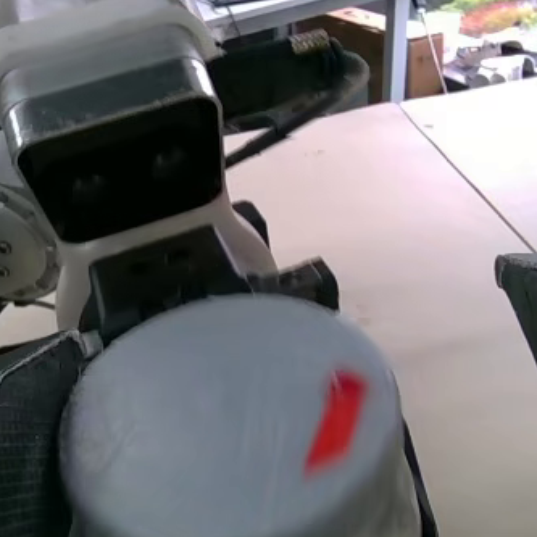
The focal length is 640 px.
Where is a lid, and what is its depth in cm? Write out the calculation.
Pixel: (234, 447)
Endpoints: (62, 435), (400, 435)
Apparent span = 400 - 62 = 338 px
Actual span ≈ 4.7 cm
Depth = focal length · actual span / apparent span = 640 · 4.7 / 338 = 8.9 cm
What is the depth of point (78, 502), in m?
0.079
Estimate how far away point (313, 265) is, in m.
0.168
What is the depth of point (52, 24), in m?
0.134
